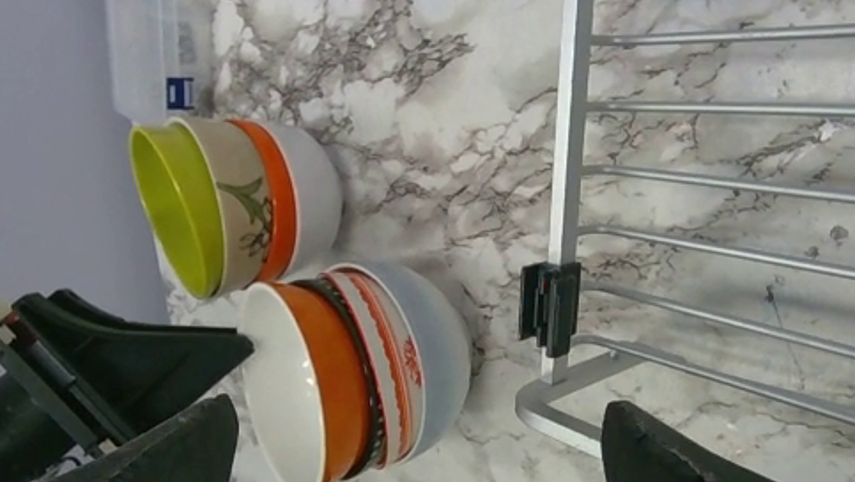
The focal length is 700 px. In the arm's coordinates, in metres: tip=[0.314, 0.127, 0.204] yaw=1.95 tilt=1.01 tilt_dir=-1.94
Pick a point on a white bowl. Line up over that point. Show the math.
White bowl: pixel (317, 186)
Where the gripper would land: (800, 287)
Offset right in the picture ≈ -0.293 m
Offset up in the picture ≈ 0.030 m
Picture right, in the arm's axes = (cos(yaw), sin(yaw)) = (cos(1.95), sin(1.95)) = (-0.370, 0.929)
Picture up, in the arm's axes = (-sin(yaw), cos(yaw)) = (-0.929, -0.370)
Move = offset right · picture right + offset up · picture up = -0.293 · (-0.370, 0.929) + 0.030 · (-0.929, -0.370) = (0.081, -0.283) m
Target = tip + move = (0.314, 0.127) + (0.081, -0.283) = (0.395, -0.156) m
Distance to move = √(0.081² + (-0.283)²) = 0.294 m
Lined up before moving (within 0.02 m)? 0.294 ≥ 0.02, so no
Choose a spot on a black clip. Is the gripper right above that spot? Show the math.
Black clip: pixel (549, 287)
Where the gripper would land: (800, 287)
Offset right in the picture ≈ -0.057 m
Offset up in the picture ≈ 0.003 m
Picture right, in the arm's axes = (cos(yaw), sin(yaw)) = (cos(1.95), sin(1.95)) = (-0.370, 0.929)
Picture up, in the arm's axes = (-sin(yaw), cos(yaw)) = (-0.929, -0.370)
Move = offset right · picture right + offset up · picture up = -0.057 · (-0.370, 0.929) + 0.003 · (-0.929, -0.370) = (0.018, -0.054) m
Target = tip + move = (0.314, 0.127) + (0.018, -0.054) = (0.332, 0.073) m
Distance to move = √(0.018² + (-0.054)²) = 0.057 m
Lined up (within 0.02 m)? 0.057 ≥ 0.02, so no
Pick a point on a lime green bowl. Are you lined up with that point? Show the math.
Lime green bowl: pixel (167, 163)
Where the gripper would land: (800, 287)
Offset right in the picture ≈ -0.301 m
Offset up in the picture ≈ 0.048 m
Picture right, in the arm's axes = (cos(yaw), sin(yaw)) = (cos(1.95), sin(1.95)) = (-0.370, 0.929)
Picture up, in the arm's axes = (-sin(yaw), cos(yaw)) = (-0.929, -0.370)
Move = offset right · picture right + offset up · picture up = -0.301 · (-0.370, 0.929) + 0.048 · (-0.929, -0.370) = (0.067, -0.297) m
Target = tip + move = (0.314, 0.127) + (0.067, -0.297) = (0.381, -0.170) m
Distance to move = √(0.067² + (-0.297)²) = 0.304 m
Lined up (within 0.02 m)? 0.304 ≥ 0.02, so no
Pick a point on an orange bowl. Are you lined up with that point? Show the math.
Orange bowl: pixel (282, 190)
Where the gripper would land: (800, 287)
Offset right in the picture ≈ -0.287 m
Offset up in the picture ≈ 0.030 m
Picture right, in the arm's axes = (cos(yaw), sin(yaw)) = (cos(1.95), sin(1.95)) = (-0.370, 0.929)
Picture up, in the arm's axes = (-sin(yaw), cos(yaw)) = (-0.929, -0.370)
Move = offset right · picture right + offset up · picture up = -0.287 · (-0.370, 0.929) + 0.030 · (-0.929, -0.370) = (0.078, -0.278) m
Target = tip + move = (0.314, 0.127) + (0.078, -0.278) = (0.392, -0.151) m
Distance to move = √(0.078² + (-0.278)²) = 0.289 m
Lined up (within 0.02 m)? 0.289 ≥ 0.02, so no
